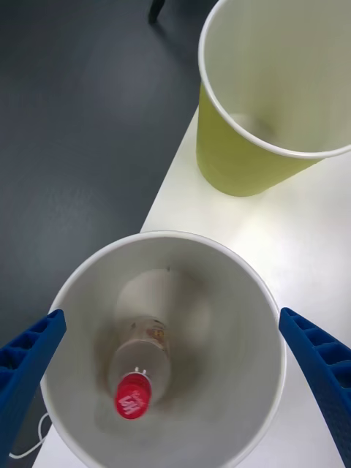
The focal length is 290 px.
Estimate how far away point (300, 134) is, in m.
0.420
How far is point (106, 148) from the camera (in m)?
0.574
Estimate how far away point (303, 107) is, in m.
0.405
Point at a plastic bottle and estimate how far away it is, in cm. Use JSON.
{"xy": [142, 368], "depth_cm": 28.6}
